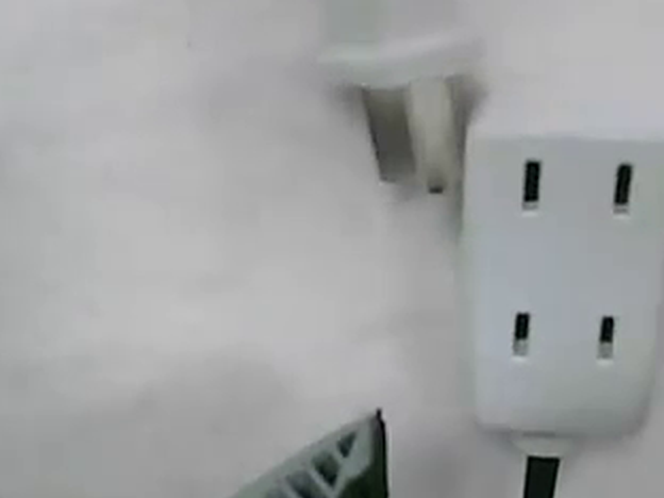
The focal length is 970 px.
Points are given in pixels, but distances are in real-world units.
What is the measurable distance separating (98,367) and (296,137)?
1.94 inches

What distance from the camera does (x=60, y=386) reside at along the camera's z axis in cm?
15.5

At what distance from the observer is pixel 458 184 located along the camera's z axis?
13.5 cm

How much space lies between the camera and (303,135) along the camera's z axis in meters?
0.134

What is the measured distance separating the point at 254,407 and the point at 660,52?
81 mm

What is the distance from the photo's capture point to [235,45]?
130mm

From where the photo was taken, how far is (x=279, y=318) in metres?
0.147

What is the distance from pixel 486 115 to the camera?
0.422 feet

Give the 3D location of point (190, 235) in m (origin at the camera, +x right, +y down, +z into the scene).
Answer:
(-0.020, -0.002, 0.142)

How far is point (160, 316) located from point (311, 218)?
1.12 inches

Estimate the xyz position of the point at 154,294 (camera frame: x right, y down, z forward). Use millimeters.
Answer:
(-26, 7, 147)

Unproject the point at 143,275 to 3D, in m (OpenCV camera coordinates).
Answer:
(-0.028, 0.004, 0.146)

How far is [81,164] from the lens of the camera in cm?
13.9

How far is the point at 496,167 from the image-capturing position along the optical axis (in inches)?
5.07

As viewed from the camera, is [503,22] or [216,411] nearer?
[503,22]

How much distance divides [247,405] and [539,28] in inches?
2.88

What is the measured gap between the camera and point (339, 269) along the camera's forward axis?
14.3 centimetres

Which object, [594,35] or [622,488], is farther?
[622,488]

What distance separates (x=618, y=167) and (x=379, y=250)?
36 mm

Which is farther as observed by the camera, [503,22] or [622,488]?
[622,488]
